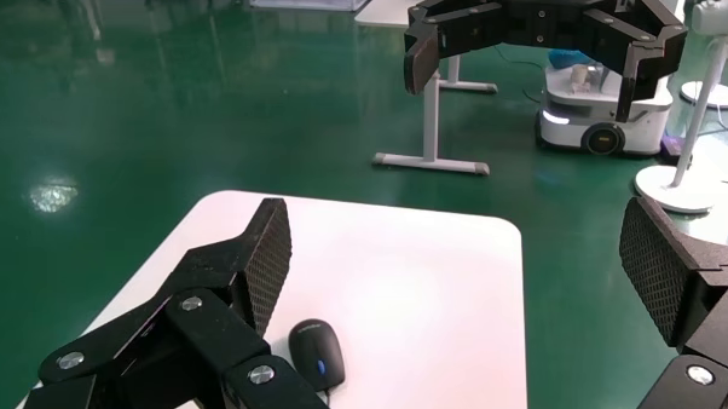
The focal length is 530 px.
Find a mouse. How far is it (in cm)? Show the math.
Pixel: (316, 352)
Edge pixels: (307, 319), (325, 390)
Apparent size = √((325 - 307)² + (390 - 319)²) = 73 px
Physical size ≈ 8.3 cm
Distance from the camera = focal length × physical size / apparent size = 530 × 8.3 / 73 = 60.3 cm
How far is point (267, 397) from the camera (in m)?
0.08
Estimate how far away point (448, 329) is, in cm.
71.7
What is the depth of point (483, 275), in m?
0.81
